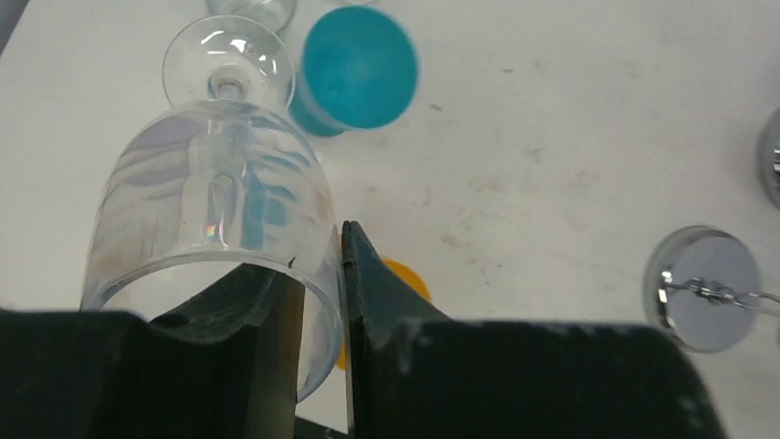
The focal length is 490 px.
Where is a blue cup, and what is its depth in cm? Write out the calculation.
Position in the image: (358, 65)
Opposite edges: (345, 130), (372, 9)
Apparent size = sqrt((372 - 345)**2 + (130 - 9)**2) = 124 px
Physical size ~ 8.5 cm
Depth = focal length * physical size / apparent size = 490 * 8.5 / 124 = 33.6 cm
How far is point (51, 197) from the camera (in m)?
0.448
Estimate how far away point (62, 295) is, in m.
0.448
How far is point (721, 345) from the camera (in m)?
0.561
